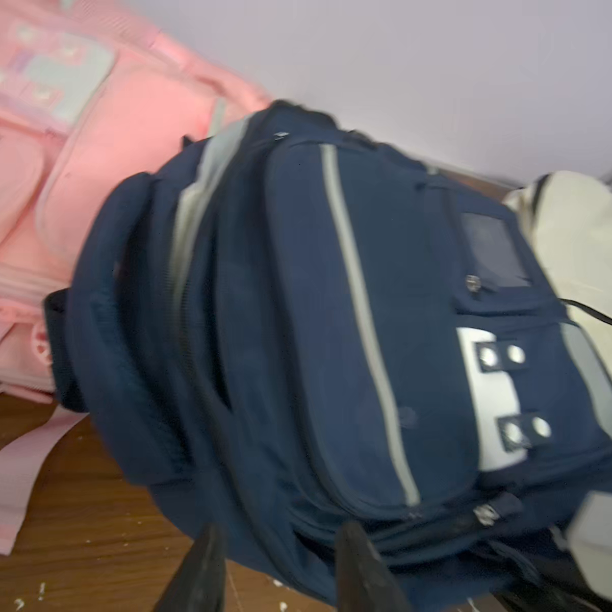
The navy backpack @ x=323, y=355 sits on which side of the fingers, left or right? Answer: right
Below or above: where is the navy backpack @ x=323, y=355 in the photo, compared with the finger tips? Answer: above
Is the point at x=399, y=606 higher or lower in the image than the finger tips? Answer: lower
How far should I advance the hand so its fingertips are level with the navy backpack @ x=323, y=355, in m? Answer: 0.074
